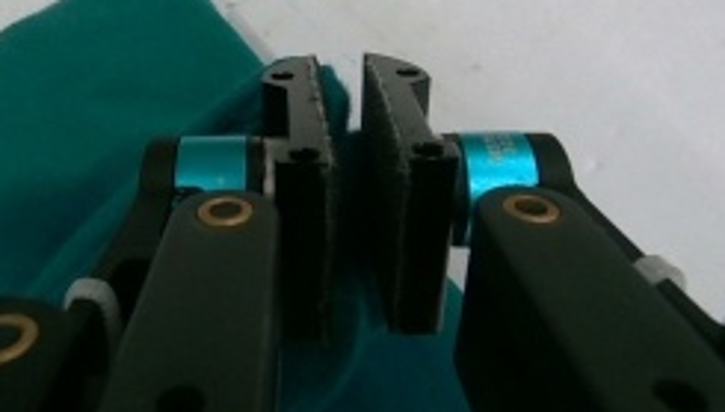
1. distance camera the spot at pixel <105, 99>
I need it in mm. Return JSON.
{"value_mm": 163}
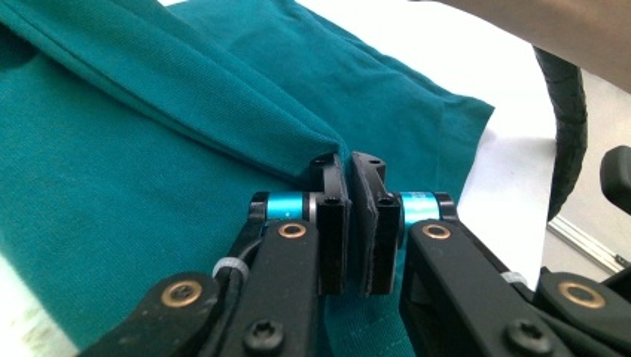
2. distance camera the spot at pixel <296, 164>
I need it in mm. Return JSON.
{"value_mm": 160}
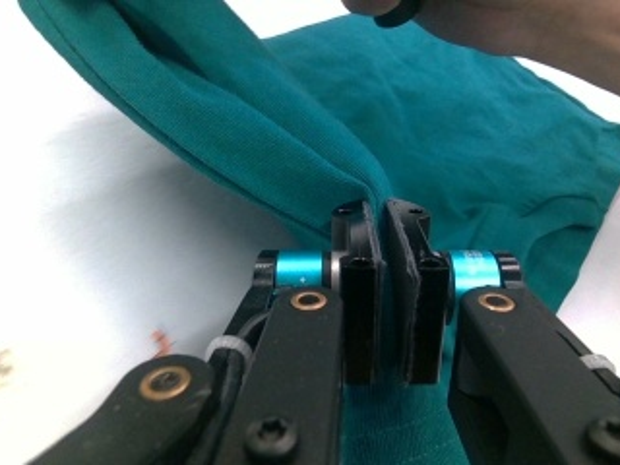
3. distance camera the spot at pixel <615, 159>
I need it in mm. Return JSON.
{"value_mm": 288}
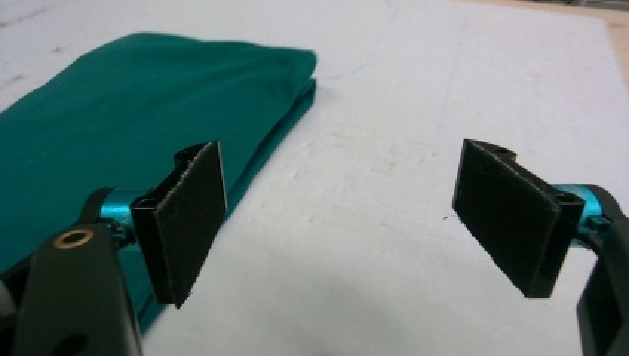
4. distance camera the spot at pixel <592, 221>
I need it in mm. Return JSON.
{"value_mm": 74}
